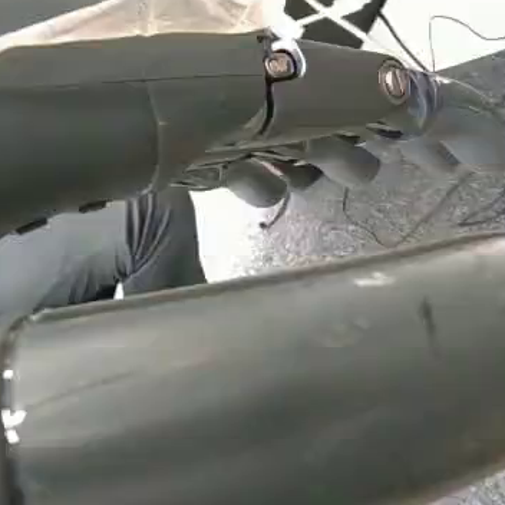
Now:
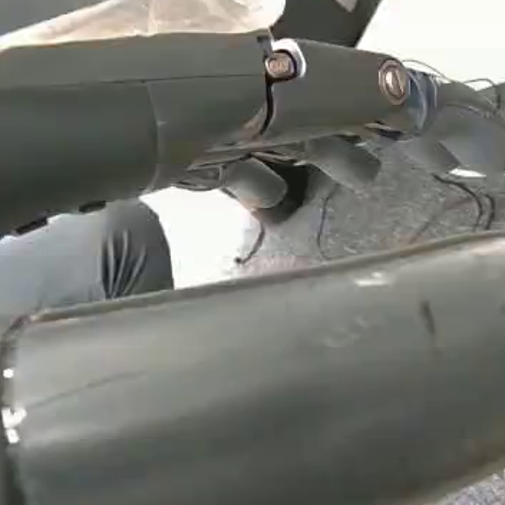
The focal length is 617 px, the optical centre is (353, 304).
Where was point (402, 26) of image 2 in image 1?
out of view
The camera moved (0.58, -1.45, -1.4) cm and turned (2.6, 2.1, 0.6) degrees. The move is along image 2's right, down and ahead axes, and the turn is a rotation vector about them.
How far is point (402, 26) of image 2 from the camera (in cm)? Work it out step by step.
Match in image 1: out of view, so can't triangulate
Depth by eye ≈ 132.2 cm
